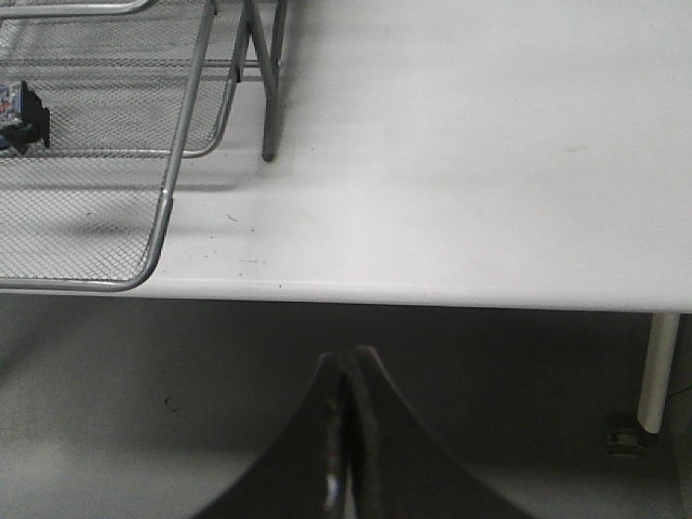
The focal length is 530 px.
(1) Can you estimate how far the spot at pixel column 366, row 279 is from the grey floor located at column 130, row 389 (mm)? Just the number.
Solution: 914
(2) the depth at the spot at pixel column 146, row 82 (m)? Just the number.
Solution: 0.477
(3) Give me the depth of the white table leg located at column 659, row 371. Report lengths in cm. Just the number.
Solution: 69.0
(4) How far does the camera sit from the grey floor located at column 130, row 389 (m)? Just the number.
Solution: 1.124
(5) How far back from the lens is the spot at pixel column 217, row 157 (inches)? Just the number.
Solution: 17.5
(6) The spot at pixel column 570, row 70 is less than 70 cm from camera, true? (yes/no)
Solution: yes
